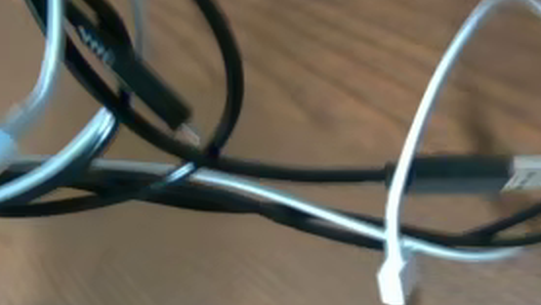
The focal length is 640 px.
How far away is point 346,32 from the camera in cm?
32.5

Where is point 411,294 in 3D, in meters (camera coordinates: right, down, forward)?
(0.059, 0.060, 0.262)

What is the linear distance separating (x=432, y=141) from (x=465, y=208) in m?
0.035

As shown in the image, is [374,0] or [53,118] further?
[53,118]

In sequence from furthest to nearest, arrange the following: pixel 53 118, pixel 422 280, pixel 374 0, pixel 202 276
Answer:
pixel 53 118, pixel 202 276, pixel 374 0, pixel 422 280

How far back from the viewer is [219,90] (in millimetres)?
380

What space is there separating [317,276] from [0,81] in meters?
0.421

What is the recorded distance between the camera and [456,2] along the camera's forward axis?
286 millimetres

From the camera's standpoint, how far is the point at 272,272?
0.317 metres

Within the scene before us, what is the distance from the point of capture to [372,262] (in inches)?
10.98

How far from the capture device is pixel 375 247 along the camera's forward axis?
0.917ft

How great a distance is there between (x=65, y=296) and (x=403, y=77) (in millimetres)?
286

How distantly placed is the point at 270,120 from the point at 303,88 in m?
0.026

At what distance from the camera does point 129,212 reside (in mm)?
412

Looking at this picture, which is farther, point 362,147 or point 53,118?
point 53,118

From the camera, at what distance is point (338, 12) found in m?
0.333

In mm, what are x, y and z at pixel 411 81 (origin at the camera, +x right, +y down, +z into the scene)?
(64, -32, 291)

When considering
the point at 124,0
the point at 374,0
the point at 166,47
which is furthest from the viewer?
the point at 124,0

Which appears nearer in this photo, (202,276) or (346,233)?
(346,233)

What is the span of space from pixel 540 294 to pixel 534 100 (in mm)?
76

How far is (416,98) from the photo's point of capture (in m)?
0.286

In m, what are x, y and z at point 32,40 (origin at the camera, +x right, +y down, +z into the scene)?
(-0.208, -0.097, 0.571)
